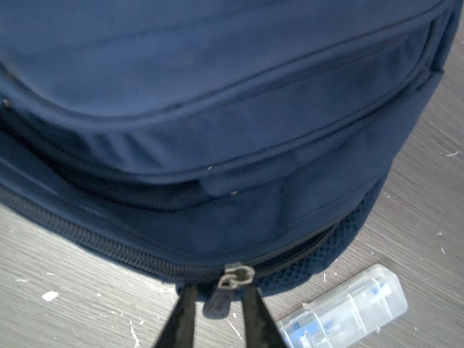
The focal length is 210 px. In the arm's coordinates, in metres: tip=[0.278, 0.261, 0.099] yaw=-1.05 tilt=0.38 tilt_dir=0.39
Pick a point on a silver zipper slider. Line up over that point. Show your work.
Silver zipper slider: at (217, 313)
Spot straight below the gripper: (220, 293)
Error right in the image: about -0.002 m
Error up in the image: about -0.015 m
Image right, in the arm's axes = (cos(yaw), sin(yaw)) = (cos(-1.05), sin(-1.05)) = (0.498, -0.867)
Image up, in the arm's axes = (-sin(yaw), cos(yaw)) = (0.867, 0.498)
Move = error right * image right + error up * image up = -0.002 * (0.498, -0.867) + (-0.015) * (0.867, 0.498) = (-0.014, -0.006) m
Target = tip + move = (0.278, 0.261) + (-0.014, -0.006) = (0.264, 0.255) m
Length of the move = sqrt((-0.014)^2 + (-0.006)^2) = 0.015 m
Lined up already (within 0.02 m)? 0.015 < 0.02, so yes
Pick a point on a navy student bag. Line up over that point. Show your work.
Navy student bag: at (189, 125)
Spot straight below the gripper: (220, 293)
Error right in the image: about -0.013 m
Error up in the image: about 0.070 m
Image right, in the arm's axes = (cos(yaw), sin(yaw)) = (cos(-1.05), sin(-1.05)) = (0.498, -0.867)
Image up, in the arm's axes = (-sin(yaw), cos(yaw)) = (0.867, 0.498)
Move = error right * image right + error up * image up = -0.013 * (0.498, -0.867) + 0.070 * (0.867, 0.498) = (0.054, 0.046) m
Target = tip + move = (0.278, 0.261) + (0.054, 0.046) = (0.332, 0.307) m
Length of the move = sqrt(0.054^2 + 0.046^2) = 0.071 m
Lined up already (within 0.02 m)? 0.071 >= 0.02, so no
